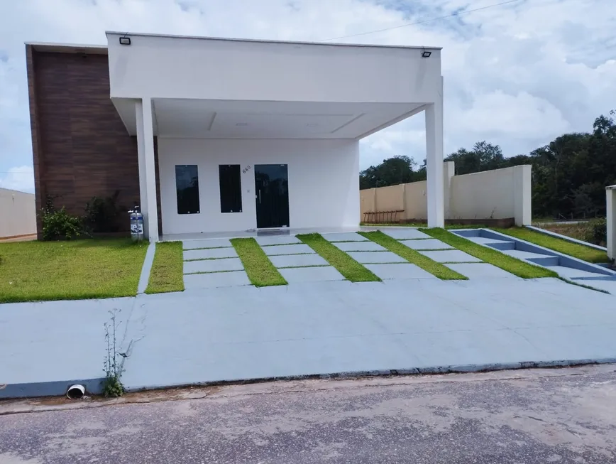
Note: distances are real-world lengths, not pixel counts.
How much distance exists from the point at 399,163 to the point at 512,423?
178 ft

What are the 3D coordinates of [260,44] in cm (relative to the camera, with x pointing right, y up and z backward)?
(-115, 458, -1279)

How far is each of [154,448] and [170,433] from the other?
26cm

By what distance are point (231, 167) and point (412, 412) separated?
13.5 m

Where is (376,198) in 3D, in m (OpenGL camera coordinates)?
(3.30, 1.61, -25.22)

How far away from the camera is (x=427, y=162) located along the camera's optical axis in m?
14.6

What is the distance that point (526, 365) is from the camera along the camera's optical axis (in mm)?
5699

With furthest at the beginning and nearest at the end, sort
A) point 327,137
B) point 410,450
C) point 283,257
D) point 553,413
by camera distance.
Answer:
point 327,137 → point 283,257 → point 553,413 → point 410,450

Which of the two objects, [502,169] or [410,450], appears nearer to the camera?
[410,450]

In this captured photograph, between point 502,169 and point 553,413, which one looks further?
point 502,169

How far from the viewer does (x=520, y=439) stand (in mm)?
3873

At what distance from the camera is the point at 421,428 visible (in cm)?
411

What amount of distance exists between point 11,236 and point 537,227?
935 inches

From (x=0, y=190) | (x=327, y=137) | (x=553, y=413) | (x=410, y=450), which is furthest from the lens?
(x=0, y=190)

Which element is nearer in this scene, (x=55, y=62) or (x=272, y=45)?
(x=272, y=45)

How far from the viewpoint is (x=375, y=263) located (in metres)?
10.7

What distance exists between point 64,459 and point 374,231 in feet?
37.0

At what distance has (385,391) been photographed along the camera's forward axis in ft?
16.4

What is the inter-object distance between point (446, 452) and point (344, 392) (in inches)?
57.8

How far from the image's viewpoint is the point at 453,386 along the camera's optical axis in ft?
16.9

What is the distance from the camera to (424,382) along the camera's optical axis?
528 cm

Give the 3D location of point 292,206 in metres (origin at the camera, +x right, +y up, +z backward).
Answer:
(-0.52, 0.87, -17.75)

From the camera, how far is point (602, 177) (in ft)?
110
